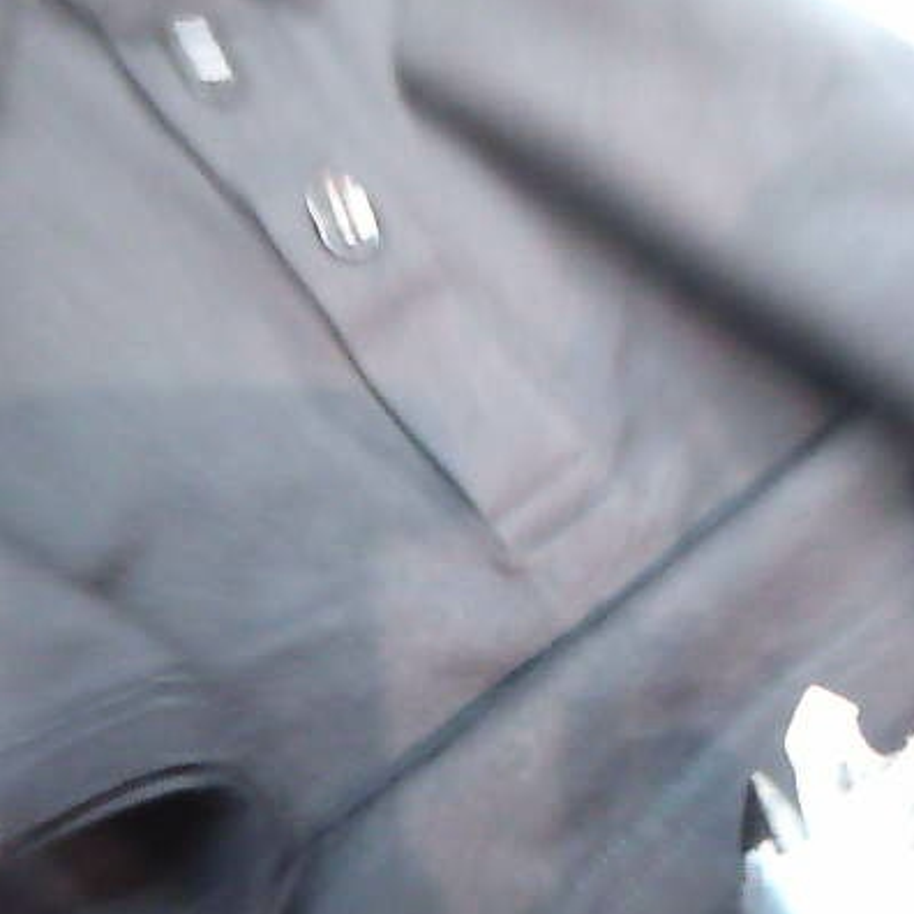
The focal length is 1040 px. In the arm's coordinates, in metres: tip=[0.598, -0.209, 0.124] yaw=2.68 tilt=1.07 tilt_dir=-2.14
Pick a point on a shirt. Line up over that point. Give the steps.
Shirt: at (280, 444)
Going straight down, the gripper lands at: (302, 904)
Error right in the image ≈ -0.011 m
Error up in the image ≈ 0.068 m
Image right, in the arm's axes = (cos(yaw), sin(yaw)) = (cos(2.68), sin(2.68)) = (-0.895, 0.445)
Image up, in the arm's axes = (-sin(yaw), cos(yaw)) = (-0.445, -0.895)
Move = error right × image right + error up × image up = -0.011 × (-0.895, 0.445) + 0.068 × (-0.445, -0.895) = (-0.020, -0.066) m
New position = tip + move = (0.598, -0.209) + (-0.020, -0.066) = (0.578, -0.275) m
Length of the move = √((-0.020)² + (-0.066)²) = 0.069 m
Lined up before the move (within 0.02 m)? 0.069 ≥ 0.02, so no
